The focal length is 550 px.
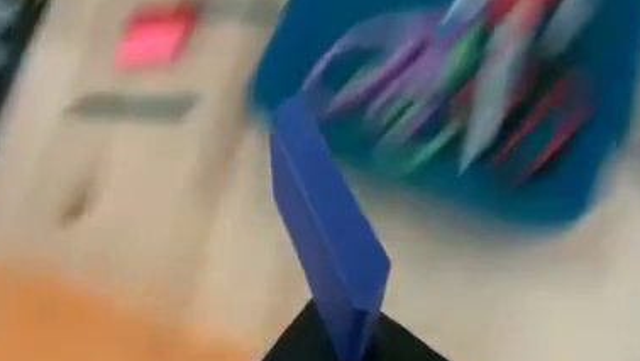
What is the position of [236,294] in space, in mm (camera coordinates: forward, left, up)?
(335, 52, -71)

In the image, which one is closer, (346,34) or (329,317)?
(329,317)

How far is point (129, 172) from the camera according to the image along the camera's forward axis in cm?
37.0

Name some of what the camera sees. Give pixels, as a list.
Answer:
- blue eraser (327, 248)

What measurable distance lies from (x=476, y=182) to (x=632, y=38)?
0.131m

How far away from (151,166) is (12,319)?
13.6 cm

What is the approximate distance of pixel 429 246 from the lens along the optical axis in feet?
1.092

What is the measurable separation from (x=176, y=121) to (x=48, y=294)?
144 mm

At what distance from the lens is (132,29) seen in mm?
408

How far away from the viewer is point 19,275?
0.353 m

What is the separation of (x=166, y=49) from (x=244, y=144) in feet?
0.309

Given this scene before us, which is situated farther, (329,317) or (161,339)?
(161,339)

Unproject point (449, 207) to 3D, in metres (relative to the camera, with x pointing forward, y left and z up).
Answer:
(0.339, -0.078, -0.017)

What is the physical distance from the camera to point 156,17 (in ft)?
1.336

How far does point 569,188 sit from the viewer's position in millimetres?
320

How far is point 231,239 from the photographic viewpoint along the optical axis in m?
0.347

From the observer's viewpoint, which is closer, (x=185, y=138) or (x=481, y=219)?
(x=481, y=219)

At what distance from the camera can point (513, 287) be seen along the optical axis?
1.050ft
